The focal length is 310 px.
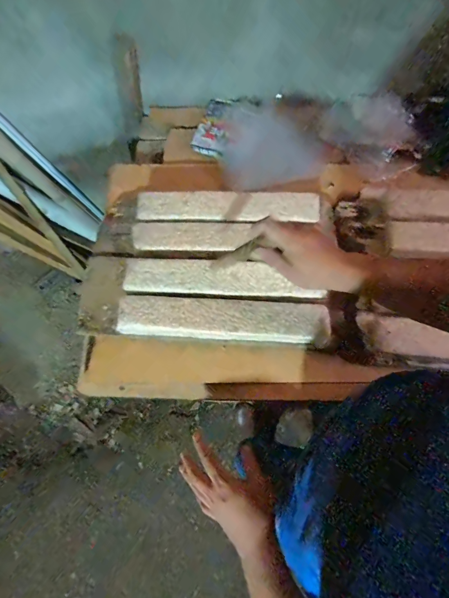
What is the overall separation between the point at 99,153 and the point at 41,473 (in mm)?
1399

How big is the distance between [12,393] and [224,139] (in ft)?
5.067

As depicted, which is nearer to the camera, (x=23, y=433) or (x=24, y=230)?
(x=24, y=230)

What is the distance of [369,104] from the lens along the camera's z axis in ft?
2.464

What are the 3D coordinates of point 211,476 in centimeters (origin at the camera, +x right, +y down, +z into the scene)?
(-1.9, 25.7, 44.6)

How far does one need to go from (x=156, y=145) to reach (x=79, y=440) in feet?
4.362

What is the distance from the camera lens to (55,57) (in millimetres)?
719

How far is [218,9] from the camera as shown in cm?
64.7

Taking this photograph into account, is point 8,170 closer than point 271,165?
No

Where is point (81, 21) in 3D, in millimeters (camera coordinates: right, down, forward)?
(-307, -596, 661)

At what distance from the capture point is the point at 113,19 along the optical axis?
0.664 meters

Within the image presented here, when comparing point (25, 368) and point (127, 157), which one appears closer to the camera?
point (127, 157)

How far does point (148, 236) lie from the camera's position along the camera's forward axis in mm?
606

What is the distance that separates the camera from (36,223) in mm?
1169

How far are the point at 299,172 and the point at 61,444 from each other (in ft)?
5.164

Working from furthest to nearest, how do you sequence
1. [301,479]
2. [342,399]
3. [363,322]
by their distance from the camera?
[363,322] → [342,399] → [301,479]

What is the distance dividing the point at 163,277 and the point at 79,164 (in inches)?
29.08

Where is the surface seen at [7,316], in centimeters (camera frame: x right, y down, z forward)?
(-115.8, 9.5, 164.9)

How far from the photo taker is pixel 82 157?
3.354 feet

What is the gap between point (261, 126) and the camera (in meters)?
0.723

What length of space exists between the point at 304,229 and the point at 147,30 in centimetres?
65.0

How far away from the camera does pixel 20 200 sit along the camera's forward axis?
1.117 metres

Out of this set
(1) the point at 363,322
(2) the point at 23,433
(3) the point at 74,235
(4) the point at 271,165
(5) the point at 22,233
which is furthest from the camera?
(2) the point at 23,433
